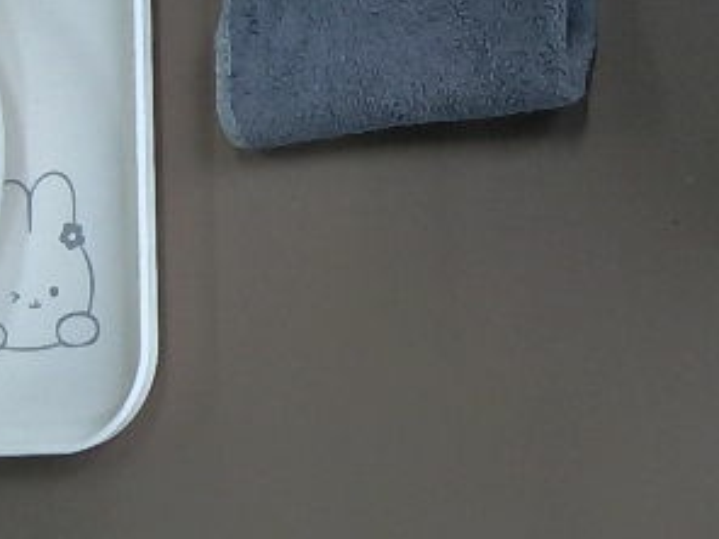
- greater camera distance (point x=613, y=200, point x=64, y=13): point x=64, y=13
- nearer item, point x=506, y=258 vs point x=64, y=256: point x=506, y=258
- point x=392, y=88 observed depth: 13.6 inches
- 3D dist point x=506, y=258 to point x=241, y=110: 4.0 inches
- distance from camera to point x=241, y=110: 14.6 inches
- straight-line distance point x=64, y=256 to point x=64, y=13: 3.5 inches
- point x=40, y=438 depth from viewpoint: 16.2 inches
